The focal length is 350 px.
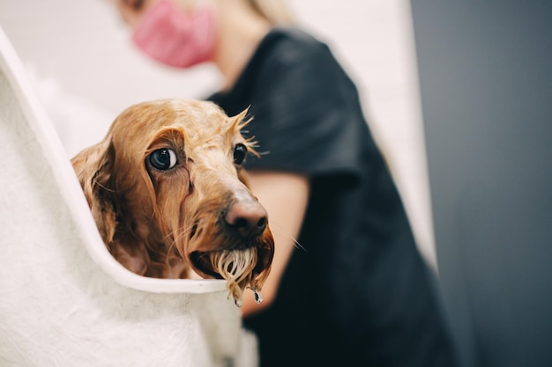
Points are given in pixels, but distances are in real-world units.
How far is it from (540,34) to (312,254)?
40cm

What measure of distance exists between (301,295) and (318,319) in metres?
0.05

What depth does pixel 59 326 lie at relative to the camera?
20 cm

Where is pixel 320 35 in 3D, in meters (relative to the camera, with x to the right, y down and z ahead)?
(0.13, -0.45, 1.05)

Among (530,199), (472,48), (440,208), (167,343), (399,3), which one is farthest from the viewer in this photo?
(399,3)

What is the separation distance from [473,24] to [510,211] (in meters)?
0.28

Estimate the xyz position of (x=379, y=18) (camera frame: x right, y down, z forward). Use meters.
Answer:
(0.32, -0.50, 1.06)

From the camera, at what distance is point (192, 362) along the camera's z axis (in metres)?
0.22

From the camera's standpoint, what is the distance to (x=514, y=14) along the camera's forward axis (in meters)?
0.44

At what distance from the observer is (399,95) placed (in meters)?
1.06

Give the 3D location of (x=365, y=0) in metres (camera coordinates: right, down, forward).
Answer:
(0.27, -0.56, 1.07)

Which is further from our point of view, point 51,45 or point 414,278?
point 51,45

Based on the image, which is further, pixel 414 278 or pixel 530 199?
pixel 414 278

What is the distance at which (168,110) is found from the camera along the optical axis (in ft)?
0.67

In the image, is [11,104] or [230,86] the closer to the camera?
[11,104]

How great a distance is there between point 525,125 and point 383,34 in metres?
0.72

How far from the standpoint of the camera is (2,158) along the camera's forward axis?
0.21 metres

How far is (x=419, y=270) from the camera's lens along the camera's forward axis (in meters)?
0.63

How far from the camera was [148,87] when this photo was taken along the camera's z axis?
106 cm

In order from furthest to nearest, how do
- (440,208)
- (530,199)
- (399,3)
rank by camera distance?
1. (399,3)
2. (440,208)
3. (530,199)

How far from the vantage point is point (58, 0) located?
1.06 metres

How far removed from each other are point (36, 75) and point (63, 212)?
44 centimetres

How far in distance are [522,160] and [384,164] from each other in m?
0.23
